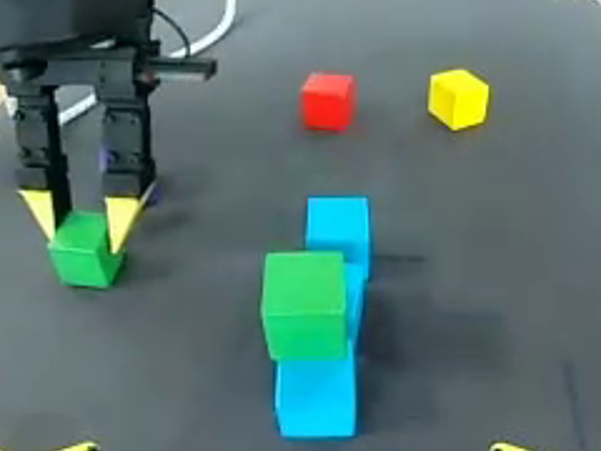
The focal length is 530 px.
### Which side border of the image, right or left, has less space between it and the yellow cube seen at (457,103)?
right

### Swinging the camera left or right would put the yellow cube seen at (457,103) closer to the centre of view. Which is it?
right

